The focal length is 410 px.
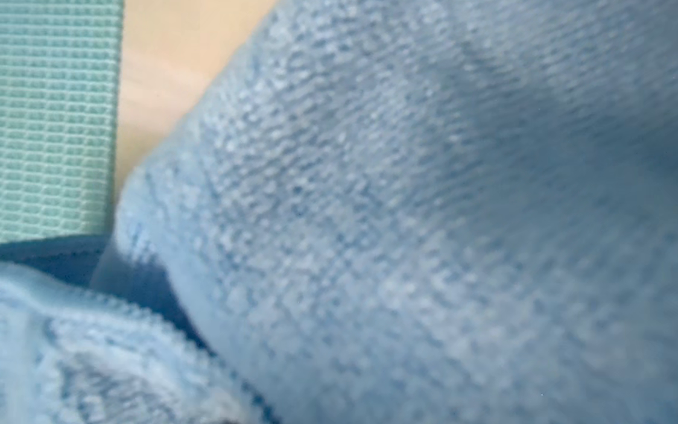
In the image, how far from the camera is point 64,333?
0.099m

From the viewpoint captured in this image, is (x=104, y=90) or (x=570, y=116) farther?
(x=104, y=90)

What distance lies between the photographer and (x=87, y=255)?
0.116 m

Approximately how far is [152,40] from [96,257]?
5.7cm

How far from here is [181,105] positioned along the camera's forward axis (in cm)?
11.1

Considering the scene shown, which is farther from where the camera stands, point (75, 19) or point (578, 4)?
point (75, 19)

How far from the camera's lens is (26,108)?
0.396 ft

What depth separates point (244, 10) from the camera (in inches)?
4.11

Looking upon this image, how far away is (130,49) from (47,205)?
0.160ft

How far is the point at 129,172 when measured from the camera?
116 mm

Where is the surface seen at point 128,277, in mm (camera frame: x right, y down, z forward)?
(-51, 14, 104)

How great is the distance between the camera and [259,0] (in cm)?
10.3

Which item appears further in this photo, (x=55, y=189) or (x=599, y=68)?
(x=55, y=189)

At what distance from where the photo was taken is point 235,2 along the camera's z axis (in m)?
0.105

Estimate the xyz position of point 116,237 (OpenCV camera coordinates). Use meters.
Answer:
(-0.056, 0.006, 0.107)

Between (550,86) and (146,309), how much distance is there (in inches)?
4.04

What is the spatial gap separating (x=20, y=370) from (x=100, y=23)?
85 mm
